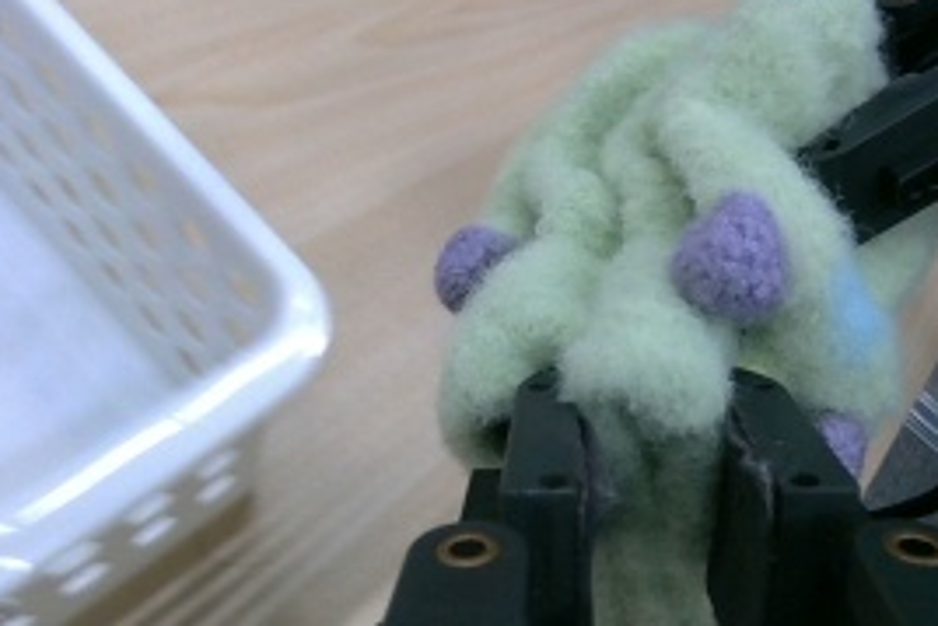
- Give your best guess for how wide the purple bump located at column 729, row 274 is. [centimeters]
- 1.4 cm
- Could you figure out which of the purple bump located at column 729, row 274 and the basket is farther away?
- The basket
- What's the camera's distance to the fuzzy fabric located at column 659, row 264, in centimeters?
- 9.3 cm
